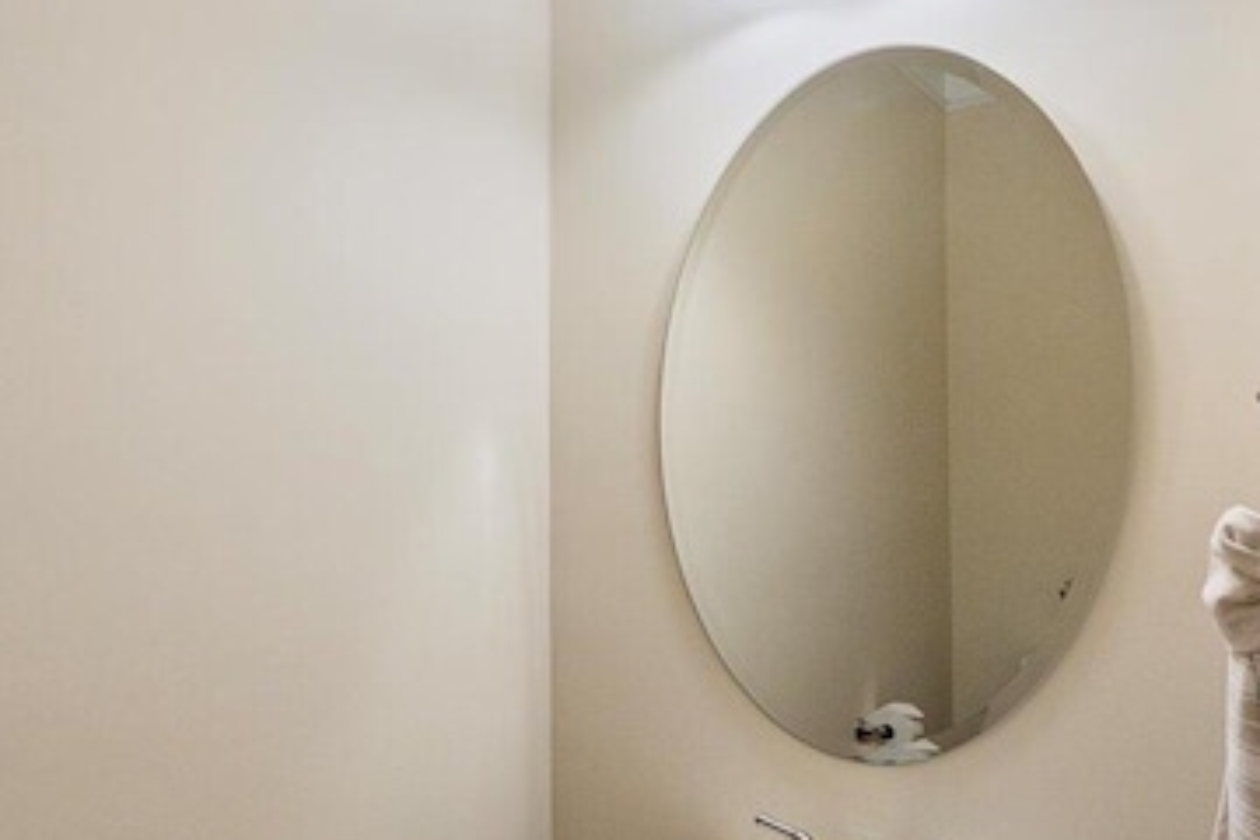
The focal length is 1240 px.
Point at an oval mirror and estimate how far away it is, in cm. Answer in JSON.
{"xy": [894, 407], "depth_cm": 144.4}
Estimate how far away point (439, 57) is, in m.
1.479
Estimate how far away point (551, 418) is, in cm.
169.4
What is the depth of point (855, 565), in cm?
146.7
